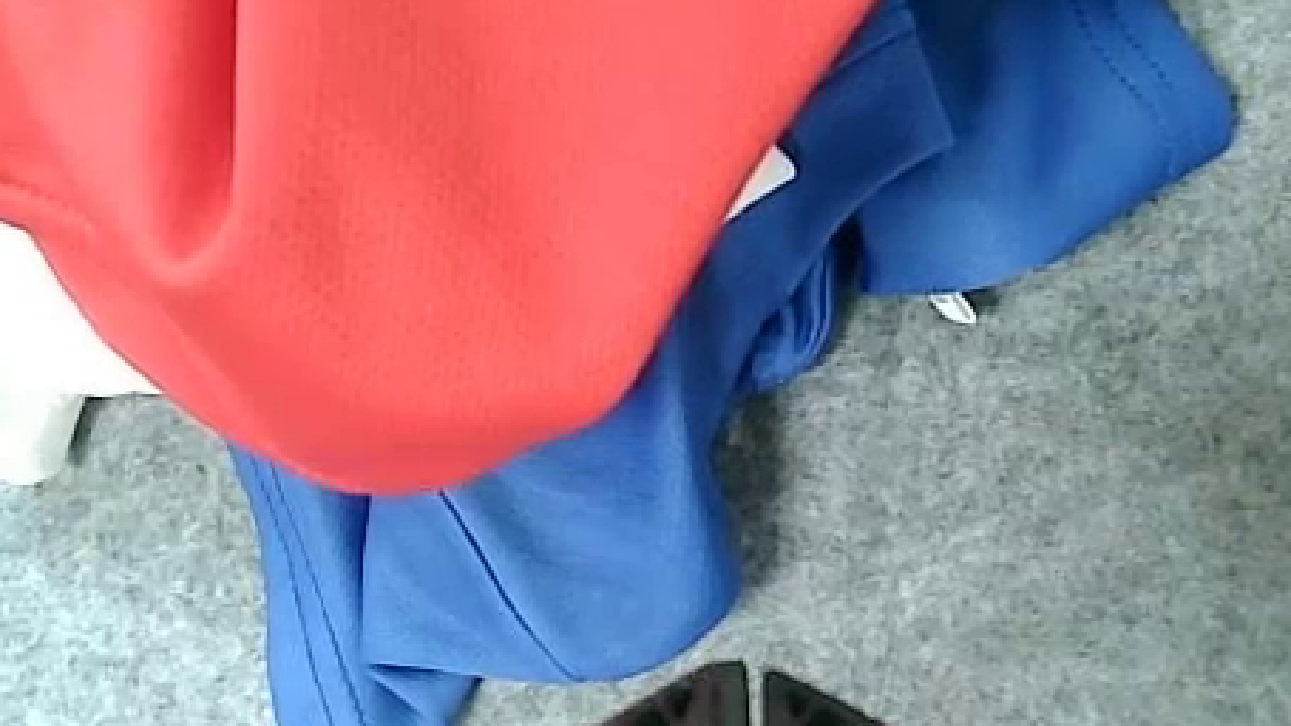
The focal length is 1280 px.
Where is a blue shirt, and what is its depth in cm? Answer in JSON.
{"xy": [628, 483], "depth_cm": 22.5}
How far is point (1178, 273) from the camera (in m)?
0.239
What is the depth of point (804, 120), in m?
0.216
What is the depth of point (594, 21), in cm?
13.3
